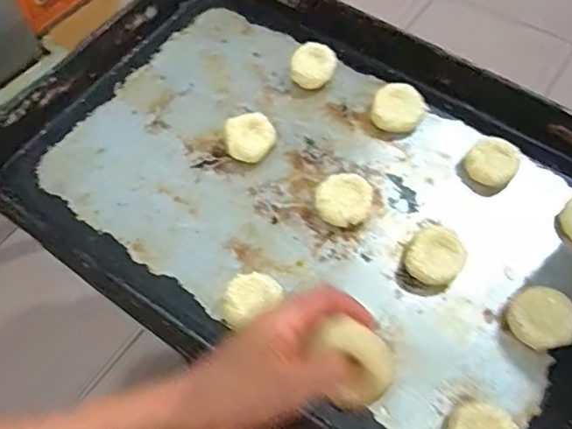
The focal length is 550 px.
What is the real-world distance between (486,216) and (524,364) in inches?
5.98

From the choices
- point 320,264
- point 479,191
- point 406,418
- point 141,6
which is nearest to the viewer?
point 406,418

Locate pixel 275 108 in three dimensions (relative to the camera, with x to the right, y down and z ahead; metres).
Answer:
(-0.012, -0.121, 0.630)

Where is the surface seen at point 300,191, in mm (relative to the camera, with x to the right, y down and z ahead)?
(15, -24, 569)

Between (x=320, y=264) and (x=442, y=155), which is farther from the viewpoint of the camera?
(x=442, y=155)

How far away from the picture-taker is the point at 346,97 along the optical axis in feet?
2.05

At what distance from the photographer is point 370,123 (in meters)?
0.62

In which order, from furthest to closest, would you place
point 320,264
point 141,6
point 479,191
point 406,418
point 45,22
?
point 45,22
point 141,6
point 479,191
point 320,264
point 406,418

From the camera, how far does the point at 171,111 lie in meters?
0.62

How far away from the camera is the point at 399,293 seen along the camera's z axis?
51.9 cm

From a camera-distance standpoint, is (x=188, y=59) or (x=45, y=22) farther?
(x=45, y=22)

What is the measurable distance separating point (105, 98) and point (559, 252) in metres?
0.51

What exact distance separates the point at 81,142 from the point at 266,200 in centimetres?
21.3

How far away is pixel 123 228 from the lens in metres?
0.54

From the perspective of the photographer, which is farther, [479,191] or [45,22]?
[45,22]

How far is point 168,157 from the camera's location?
1.932 ft

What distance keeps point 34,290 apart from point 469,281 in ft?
3.10

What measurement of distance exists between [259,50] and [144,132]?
176 millimetres

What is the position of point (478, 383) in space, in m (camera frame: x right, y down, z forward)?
(0.167, 0.147, 0.488)

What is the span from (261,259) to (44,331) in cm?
81.2

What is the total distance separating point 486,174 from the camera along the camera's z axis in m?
0.57

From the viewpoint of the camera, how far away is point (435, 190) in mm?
580

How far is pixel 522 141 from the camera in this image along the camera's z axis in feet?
2.02
